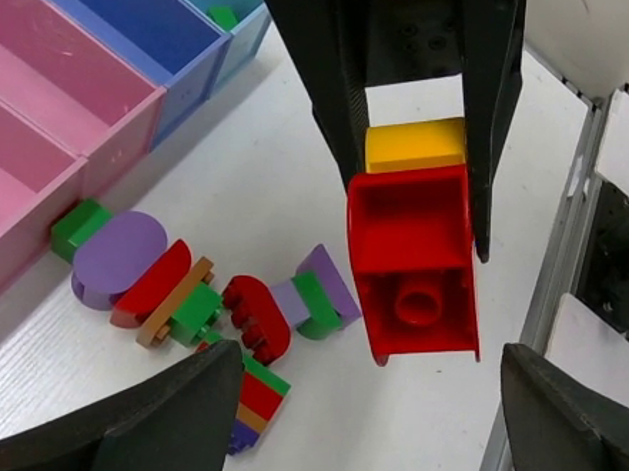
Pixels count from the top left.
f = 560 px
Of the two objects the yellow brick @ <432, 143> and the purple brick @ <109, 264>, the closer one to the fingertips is the yellow brick.
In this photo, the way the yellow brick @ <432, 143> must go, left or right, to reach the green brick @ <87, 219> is left.
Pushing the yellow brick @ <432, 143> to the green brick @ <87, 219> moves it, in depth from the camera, farther
